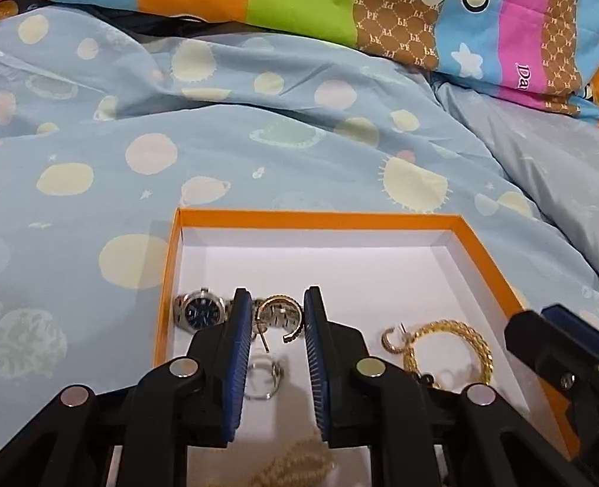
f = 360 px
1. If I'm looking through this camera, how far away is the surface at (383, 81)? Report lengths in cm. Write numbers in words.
thirty-nine centimetres
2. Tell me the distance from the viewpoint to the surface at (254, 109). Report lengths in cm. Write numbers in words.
thirty-five centimetres
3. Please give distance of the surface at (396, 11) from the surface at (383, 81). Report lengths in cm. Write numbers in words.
fifteen centimetres
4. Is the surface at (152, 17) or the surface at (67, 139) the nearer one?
the surface at (67, 139)
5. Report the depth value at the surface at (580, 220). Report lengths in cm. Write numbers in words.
thirty centimetres
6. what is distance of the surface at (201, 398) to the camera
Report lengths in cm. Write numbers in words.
eight centimetres
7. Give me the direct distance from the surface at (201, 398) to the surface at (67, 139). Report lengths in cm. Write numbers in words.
thirty-three centimetres
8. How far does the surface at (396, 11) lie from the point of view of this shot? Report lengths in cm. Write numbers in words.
forty-two centimetres
